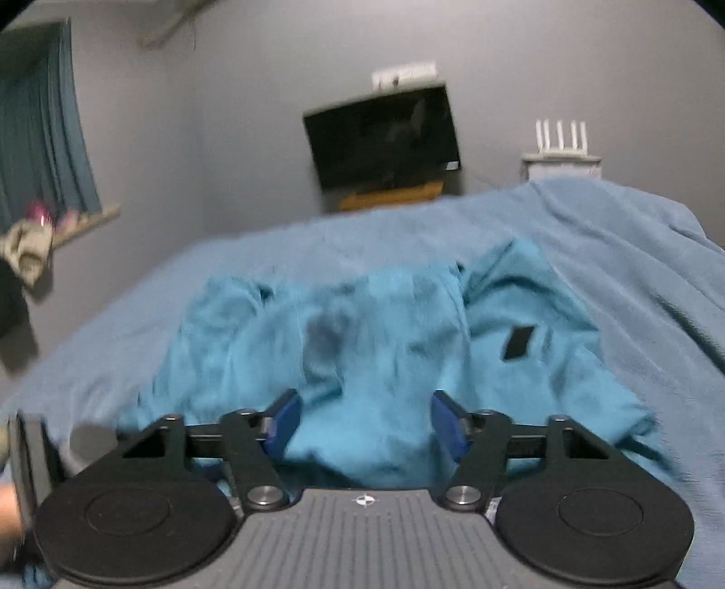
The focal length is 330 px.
What's the camera depth reading for the spot at (x=490, y=61)? Use inches. No need to be exact. Tell me briefly.
I'd say 57 in.
what depth is the spot at (x=630, y=358) at
Use inches. No need to be exact. Tell me briefly.
Roughly 11 in from the viewpoint.
the shirt at (x=362, y=344) vs the spot at (x=534, y=433), which is further away
Tell me briefly.
The shirt at (x=362, y=344) lies farther out.
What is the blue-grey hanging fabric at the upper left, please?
A curtain
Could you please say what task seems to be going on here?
The gripper seems to be handling or getting ready to fold a crumpled piece of fabric.
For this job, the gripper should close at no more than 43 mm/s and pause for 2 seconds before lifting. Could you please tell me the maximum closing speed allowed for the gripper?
43 mm/s
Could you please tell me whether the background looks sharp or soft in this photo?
The background looks soft and slightly blurry.
